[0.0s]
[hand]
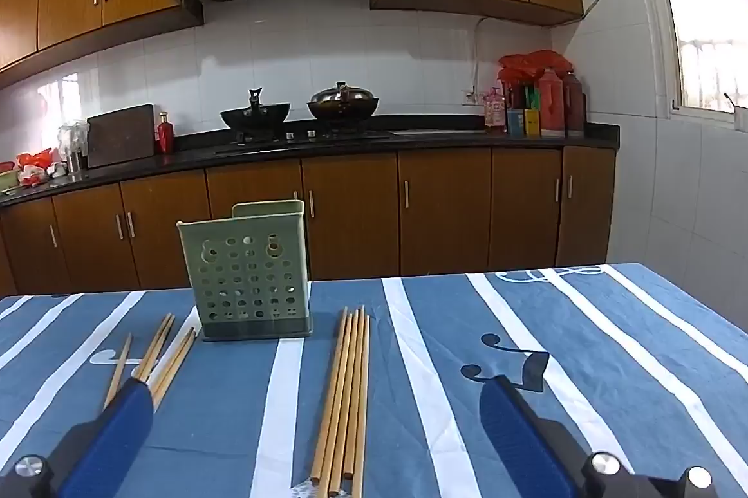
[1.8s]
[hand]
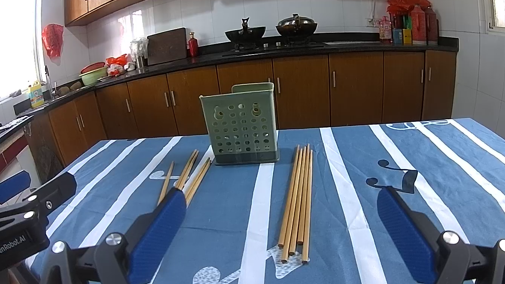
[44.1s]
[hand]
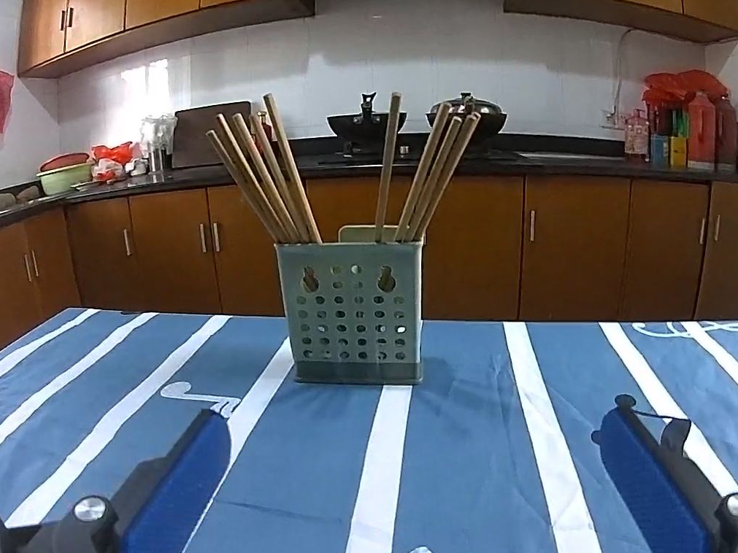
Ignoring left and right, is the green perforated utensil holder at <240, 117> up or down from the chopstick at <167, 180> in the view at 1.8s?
up
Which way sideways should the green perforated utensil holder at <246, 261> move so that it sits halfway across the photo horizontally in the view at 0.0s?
right
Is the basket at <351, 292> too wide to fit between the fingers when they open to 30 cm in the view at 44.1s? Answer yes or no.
no
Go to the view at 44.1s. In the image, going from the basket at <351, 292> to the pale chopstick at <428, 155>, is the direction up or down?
up
